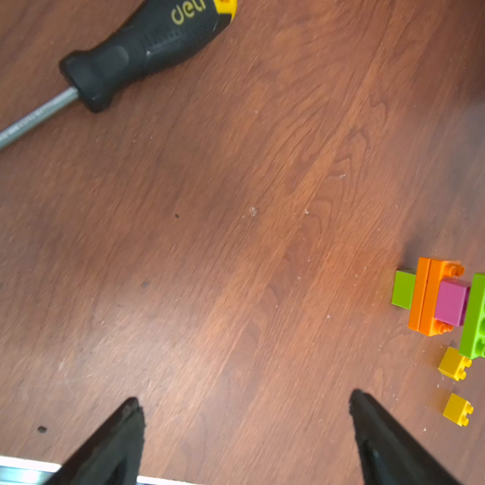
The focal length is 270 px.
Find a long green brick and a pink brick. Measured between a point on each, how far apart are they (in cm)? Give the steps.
Long green brick: pixel (476, 346), depth: about 22.4 cm
Pink brick: pixel (454, 288), depth: about 23.2 cm
Gap across the image: about 4.5 cm
Depth gap = 23.2 - 22.4 = 0.8 cm
Total distance = sqrt(gap across the image^2 + depth gap^2) = sqrt(4.5^2 + 0.8^2) = 4.6 cm
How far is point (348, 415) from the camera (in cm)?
26.2
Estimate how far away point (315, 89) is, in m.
0.191
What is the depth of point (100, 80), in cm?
11.4
